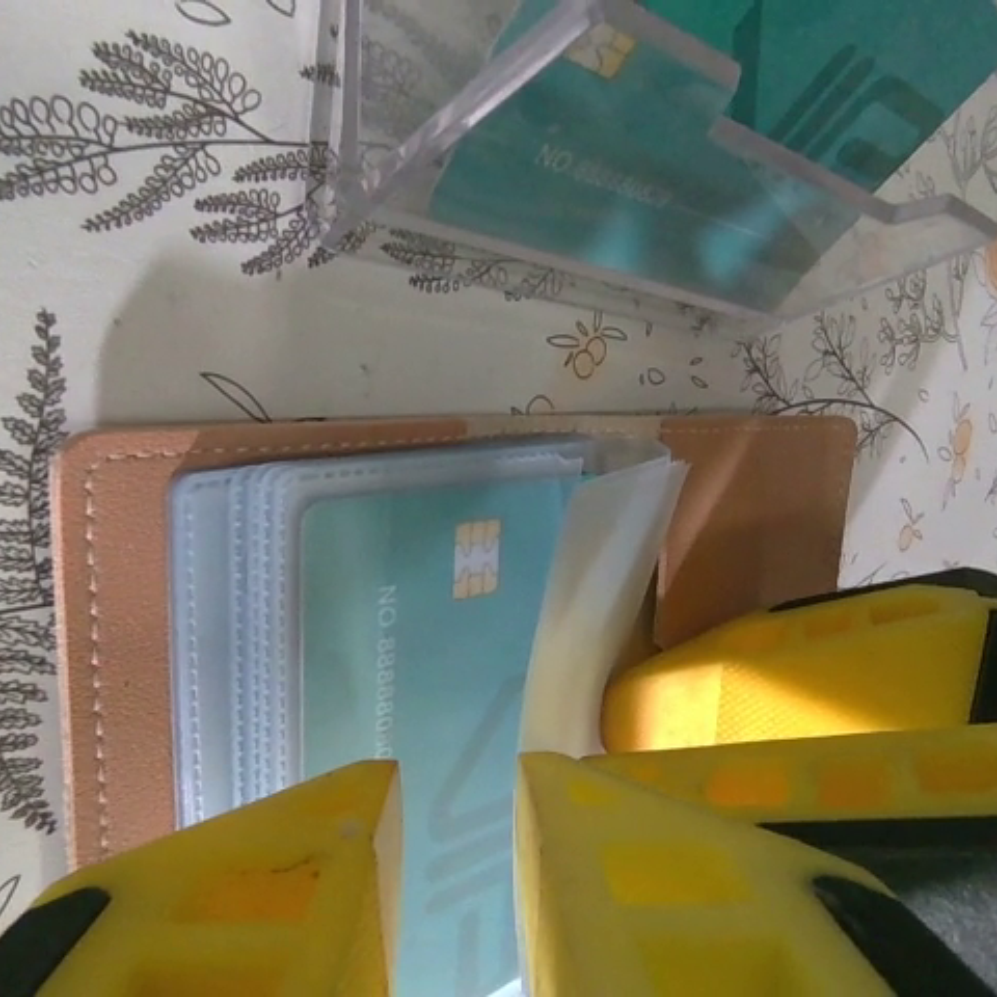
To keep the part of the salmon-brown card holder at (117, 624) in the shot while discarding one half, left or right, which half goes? right
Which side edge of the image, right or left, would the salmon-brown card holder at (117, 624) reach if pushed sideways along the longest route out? right
